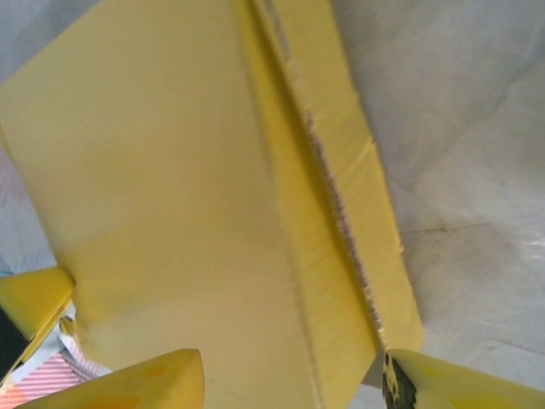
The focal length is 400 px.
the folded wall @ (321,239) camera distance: 10.9 centimeters
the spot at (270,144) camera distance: 9.9 centimeters
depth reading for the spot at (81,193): 17.9 centimeters
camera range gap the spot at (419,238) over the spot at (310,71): 3.1 centimeters
